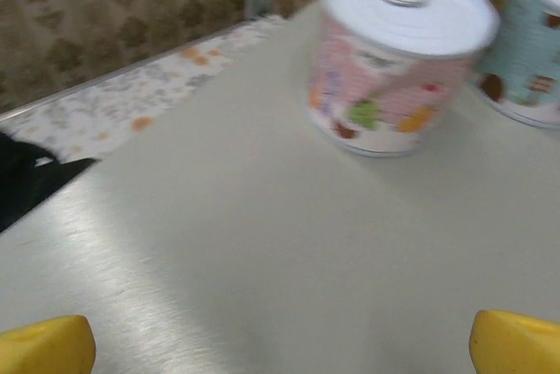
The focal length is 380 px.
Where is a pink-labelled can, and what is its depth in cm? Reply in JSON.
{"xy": [406, 30], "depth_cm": 15.4}
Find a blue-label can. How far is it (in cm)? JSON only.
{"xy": [532, 73], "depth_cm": 20.1}
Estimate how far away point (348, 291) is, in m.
0.147
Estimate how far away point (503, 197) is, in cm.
18.3
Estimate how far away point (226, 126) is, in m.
0.193
